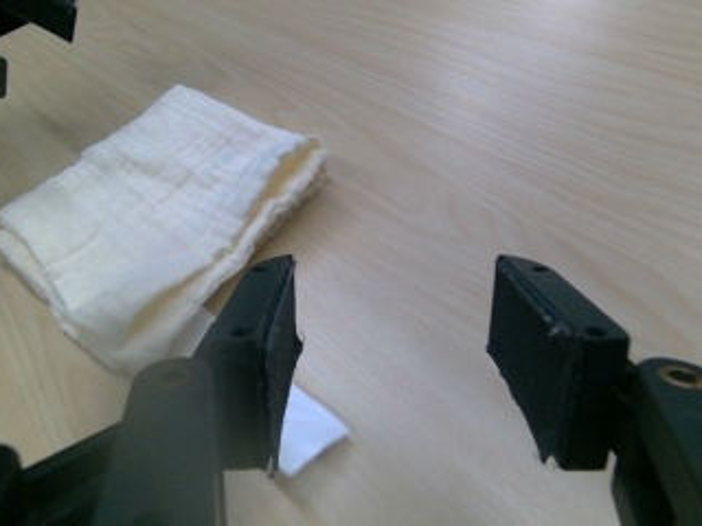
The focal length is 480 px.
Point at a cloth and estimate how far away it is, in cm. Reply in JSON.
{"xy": [126, 239], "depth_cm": 23.2}
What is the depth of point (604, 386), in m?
0.071
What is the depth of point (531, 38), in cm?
31.5
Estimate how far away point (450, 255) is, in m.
0.216
